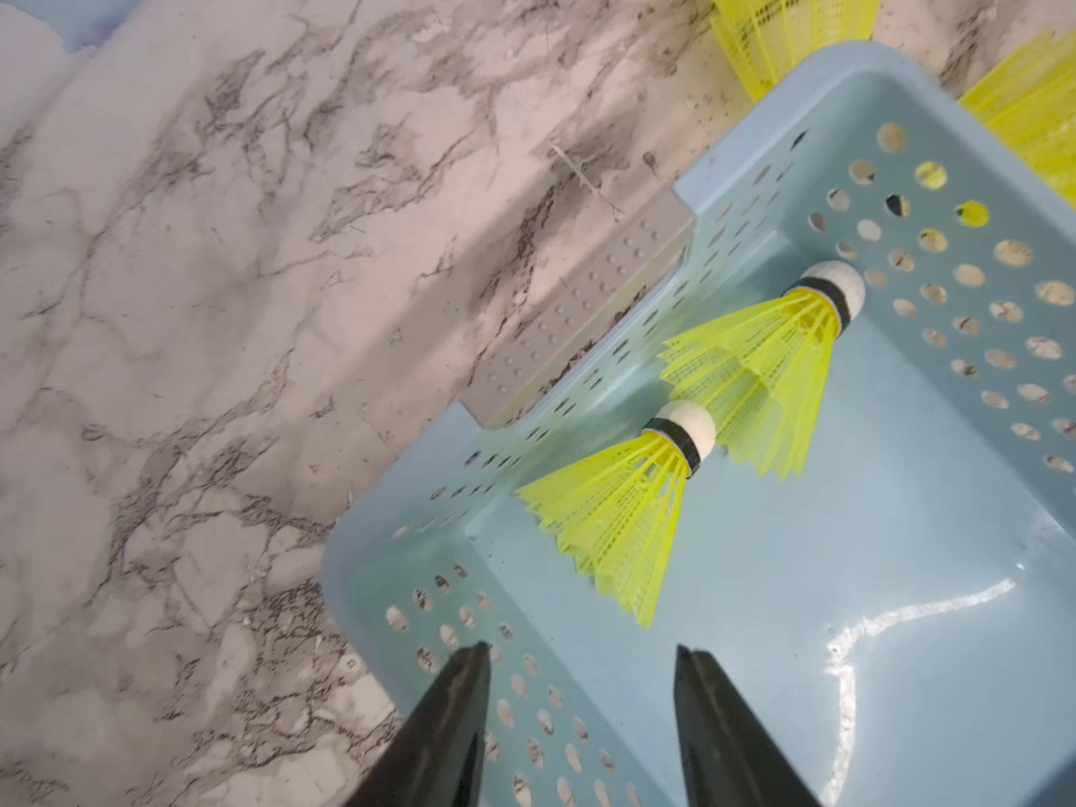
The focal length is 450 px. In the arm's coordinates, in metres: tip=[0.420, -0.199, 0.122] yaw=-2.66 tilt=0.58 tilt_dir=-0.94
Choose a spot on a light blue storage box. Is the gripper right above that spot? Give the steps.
Light blue storage box: at (949, 603)
Where the gripper would land: (601, 560)
Error right in the image ≈ 0.142 m
Error up in the image ≈ -0.014 m
Image right, in the arm's axes = (cos(yaw), sin(yaw)) = (cos(-2.66), sin(-2.66)) = (-0.886, -0.463)
Image up, in the arm's axes = (-sin(yaw), cos(yaw)) = (0.463, -0.886)
Move = error right · image right + error up · image up = 0.142 · (-0.886, -0.463) + (-0.014) · (0.463, -0.886) = (-0.132, -0.053) m
Goal = tip + move = (0.420, -0.199) + (-0.132, -0.053) = (0.288, -0.252) m
Distance to move = √((-0.132)² + (-0.053)²) = 0.142 m
Lined up (within 0.02 m)? 0.142 ≥ 0.02, so no
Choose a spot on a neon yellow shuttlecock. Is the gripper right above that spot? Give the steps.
Neon yellow shuttlecock: at (748, 362)
Where the gripper would land: (601, 560)
Error right in the image ≈ 0.053 m
Error up in the image ≈ 0.071 m
Image right, in the arm's axes = (cos(yaw), sin(yaw)) = (cos(-2.66), sin(-2.66)) = (-0.886, -0.463)
Image up, in the arm's axes = (-sin(yaw), cos(yaw)) = (0.463, -0.886)
Move = error right · image right + error up · image up = 0.053 · (-0.886, -0.463) + 0.071 · (0.463, -0.886) = (-0.014, -0.087) m
Goal = tip + move = (0.420, -0.199) + (-0.014, -0.087) = (0.406, -0.286) m
Distance to move = √((-0.014)² + (-0.087)²) = 0.088 m
Lined up (within 0.02 m)? 0.088 ≥ 0.02, so no
